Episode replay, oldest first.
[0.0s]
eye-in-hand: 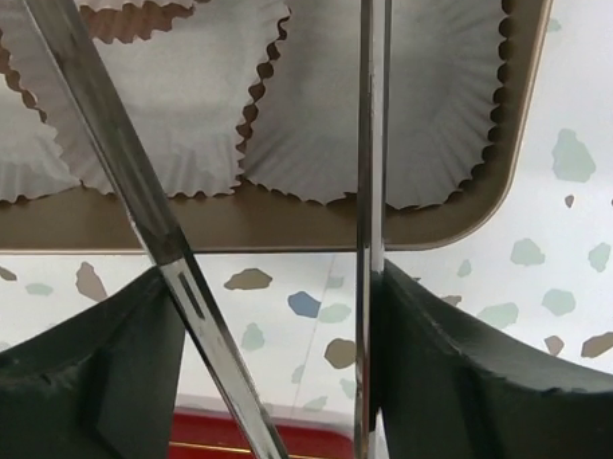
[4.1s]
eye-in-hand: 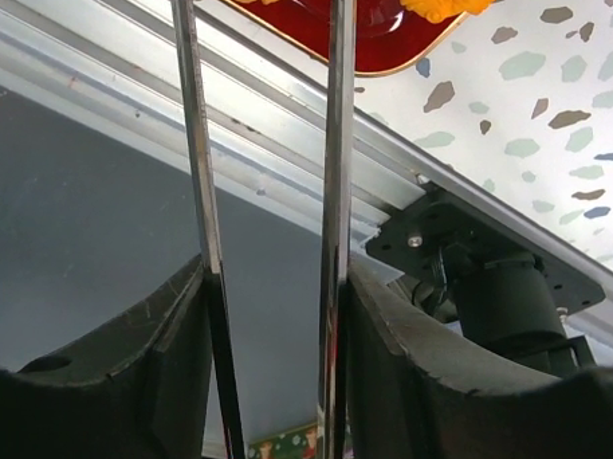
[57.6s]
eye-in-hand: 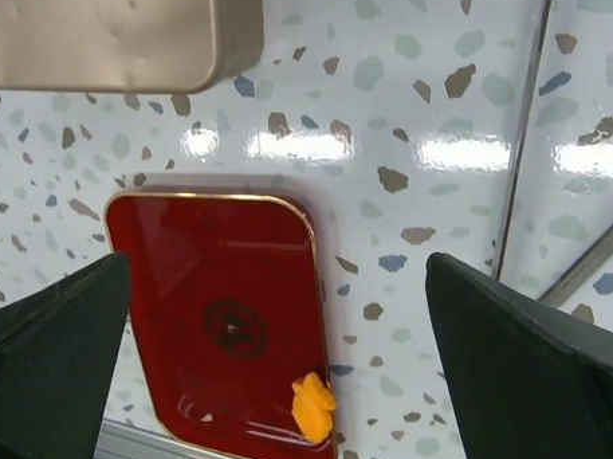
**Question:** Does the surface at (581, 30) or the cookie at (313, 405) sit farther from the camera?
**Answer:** the cookie at (313, 405)

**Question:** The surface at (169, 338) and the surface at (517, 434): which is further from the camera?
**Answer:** the surface at (169, 338)

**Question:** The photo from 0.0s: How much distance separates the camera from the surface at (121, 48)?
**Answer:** 15.5cm

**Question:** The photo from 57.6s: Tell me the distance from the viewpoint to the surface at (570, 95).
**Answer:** 26.8cm

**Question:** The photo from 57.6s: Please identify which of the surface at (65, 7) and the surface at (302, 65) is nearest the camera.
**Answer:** the surface at (65, 7)

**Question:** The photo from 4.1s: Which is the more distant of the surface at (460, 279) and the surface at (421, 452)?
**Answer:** the surface at (460, 279)

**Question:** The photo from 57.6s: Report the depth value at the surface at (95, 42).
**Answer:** 27.0cm

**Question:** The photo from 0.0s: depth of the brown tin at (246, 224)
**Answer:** 14.3cm

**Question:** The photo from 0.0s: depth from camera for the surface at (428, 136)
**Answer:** 15.4cm

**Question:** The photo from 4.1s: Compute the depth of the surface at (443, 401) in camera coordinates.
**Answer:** 5.4cm

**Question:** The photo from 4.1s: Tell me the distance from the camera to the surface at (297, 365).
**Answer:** 51.2cm

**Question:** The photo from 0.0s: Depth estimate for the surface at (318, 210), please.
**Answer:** 14.9cm

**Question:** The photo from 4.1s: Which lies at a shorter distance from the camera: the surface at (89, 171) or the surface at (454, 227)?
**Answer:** the surface at (89, 171)

